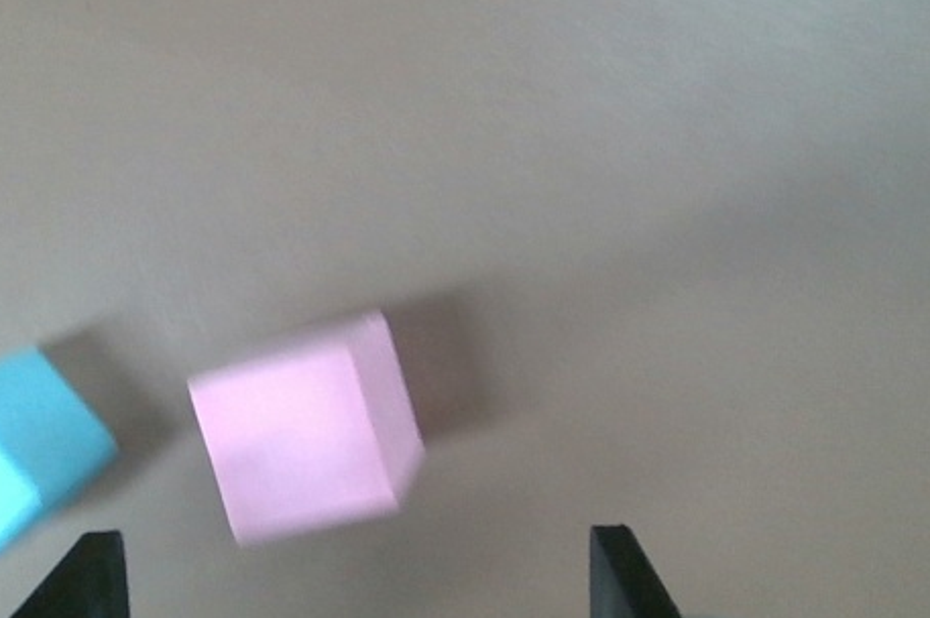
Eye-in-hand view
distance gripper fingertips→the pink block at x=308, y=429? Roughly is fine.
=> Approx. 4 in
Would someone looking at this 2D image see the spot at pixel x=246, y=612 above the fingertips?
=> No
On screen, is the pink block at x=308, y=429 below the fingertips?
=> No
